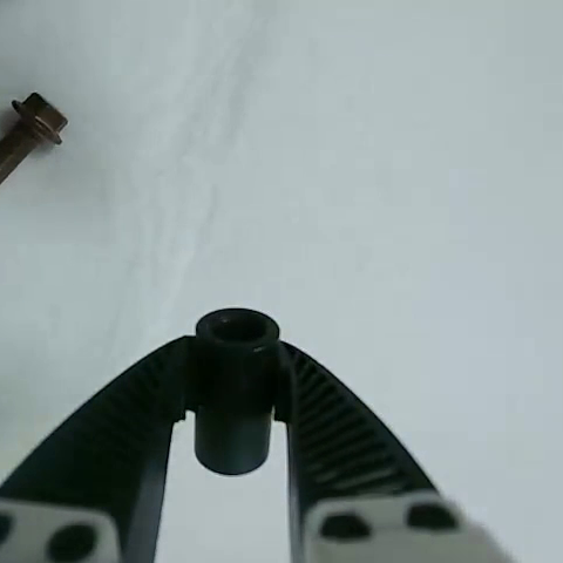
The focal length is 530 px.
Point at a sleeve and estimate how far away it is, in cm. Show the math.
Pixel: (233, 393)
Opposite edges: (237, 309), (237, 474)
Size in pixels = 474 - 309 = 165 px
Physical size: about 4.2 cm
Distance = focal length * physical size / size in pixels = 530 * 4.2 / 165 = 13.5 cm
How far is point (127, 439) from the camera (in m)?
0.10
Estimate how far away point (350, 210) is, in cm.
22.2
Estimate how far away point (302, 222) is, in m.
0.22
